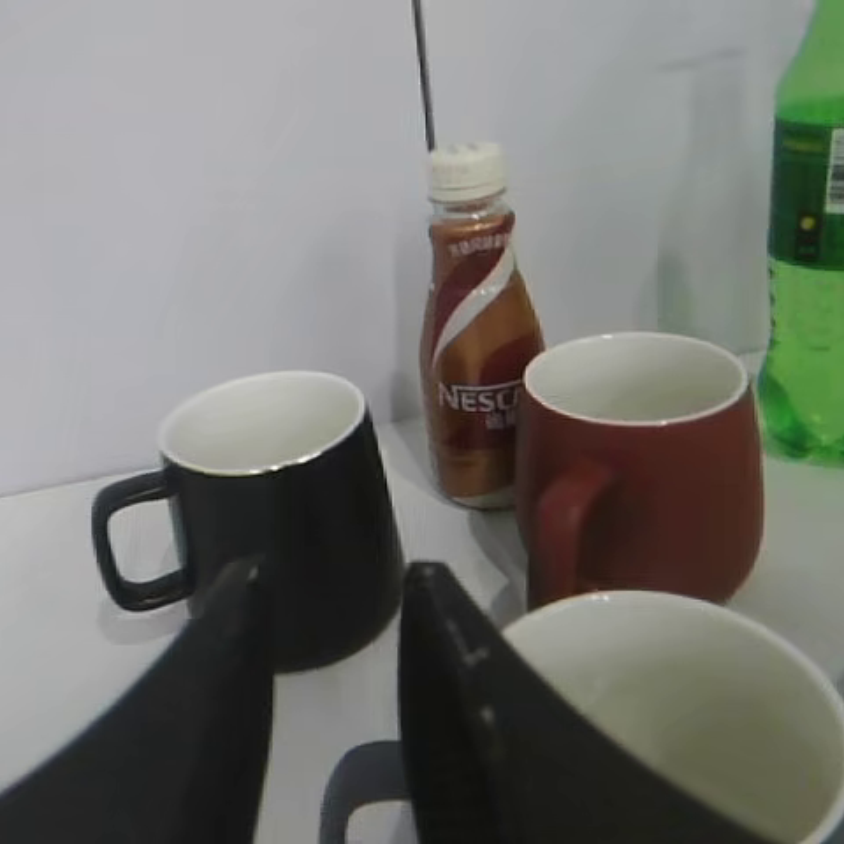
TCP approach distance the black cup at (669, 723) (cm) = 6.4
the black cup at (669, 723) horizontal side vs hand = right
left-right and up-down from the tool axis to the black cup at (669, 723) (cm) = 8.1 right and 7.4 down
